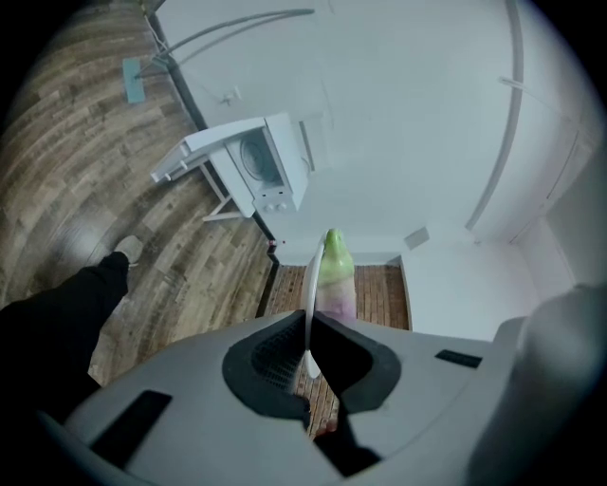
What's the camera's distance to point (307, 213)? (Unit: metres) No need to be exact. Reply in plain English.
In camera coordinates, point (307, 213) has a depth of 1.21 m.

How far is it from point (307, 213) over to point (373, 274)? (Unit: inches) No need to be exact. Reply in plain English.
Point (307, 213) and point (373, 274) sit about 34 in from each other.

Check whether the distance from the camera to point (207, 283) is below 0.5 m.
Nope

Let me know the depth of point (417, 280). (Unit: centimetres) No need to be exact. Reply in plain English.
From where the picture was taken, point (417, 280) is about 100 cm away.

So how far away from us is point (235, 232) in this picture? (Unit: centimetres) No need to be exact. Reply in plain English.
Seen from the camera, point (235, 232) lies at a depth of 118 cm.

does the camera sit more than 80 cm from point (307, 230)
Yep

